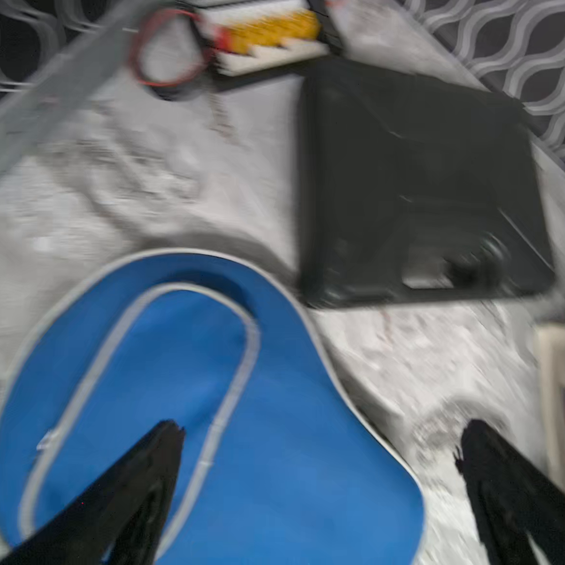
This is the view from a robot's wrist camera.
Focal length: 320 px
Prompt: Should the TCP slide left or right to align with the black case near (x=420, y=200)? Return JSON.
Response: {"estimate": "right"}

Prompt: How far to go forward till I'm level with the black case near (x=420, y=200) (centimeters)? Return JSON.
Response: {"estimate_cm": 18.8}

